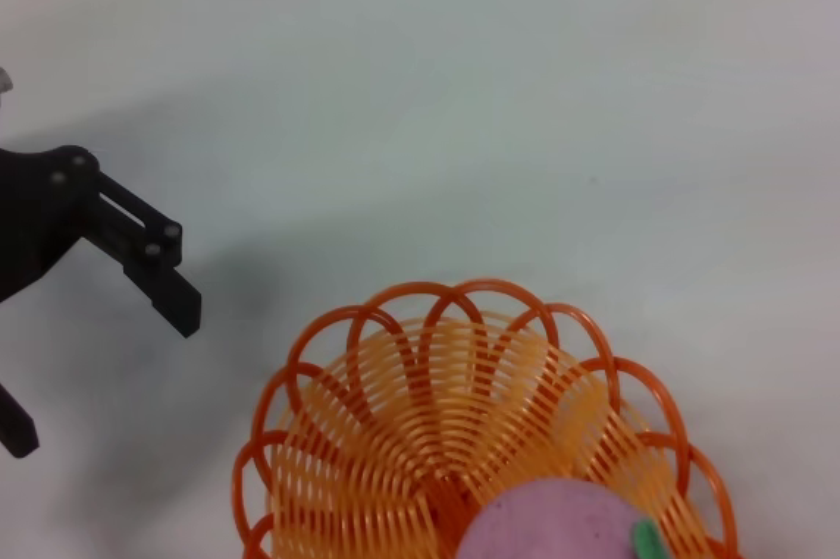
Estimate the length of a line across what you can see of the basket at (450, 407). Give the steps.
Real size: about 11.9 cm
Edge pixels: (253, 426), (683, 426)
Size in pixels = 683 - 253 = 430 px
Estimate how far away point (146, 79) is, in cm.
47.0
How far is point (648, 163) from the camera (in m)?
0.356
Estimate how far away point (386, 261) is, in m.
0.348
